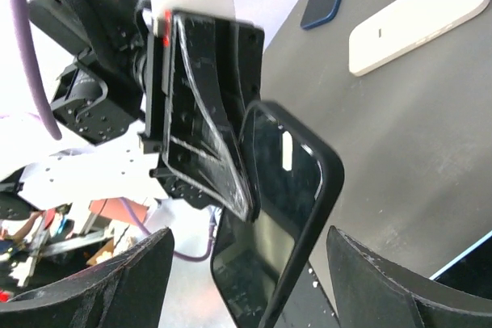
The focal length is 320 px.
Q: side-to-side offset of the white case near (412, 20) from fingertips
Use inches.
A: 6.9 inches to the right
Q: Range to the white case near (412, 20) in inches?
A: About 13.7 inches
